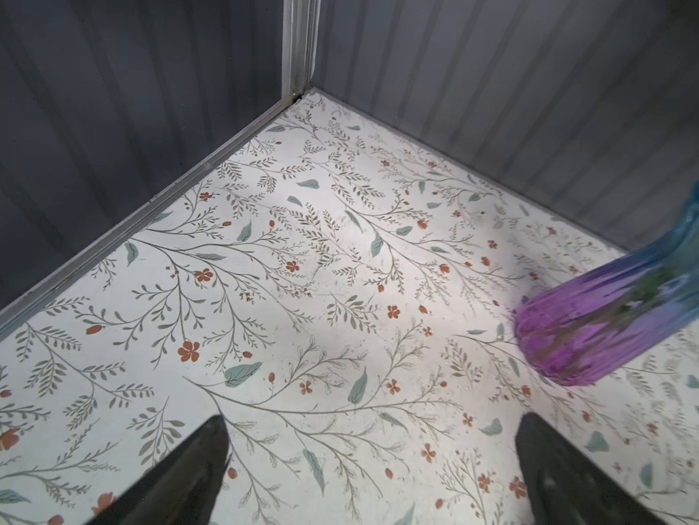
The scene depth at the spot at pixel (517, 375) is 0.331 meters.
The distance from the camera to the spot at pixel (289, 70) is 0.571 meters.
As the crow flies, the spot at pixel (256, 260) to the spot at pixel (178, 282) is 0.077 meters.
From the spot at pixel (664, 82) to the spot at pixel (289, 70) it is 0.594 meters.
From where the picture was taken, the spot at pixel (178, 282) is about 0.312 meters away.
Relative to the camera, the spot at pixel (603, 330) sits at a depth of 0.262 meters.
In terms of distance to the camera, between the spot at pixel (228, 119) and the spot at pixel (256, 260) the larger belongs to the spot at pixel (228, 119).
The spot at pixel (664, 82) appears at a camera distance of 0.375 meters.
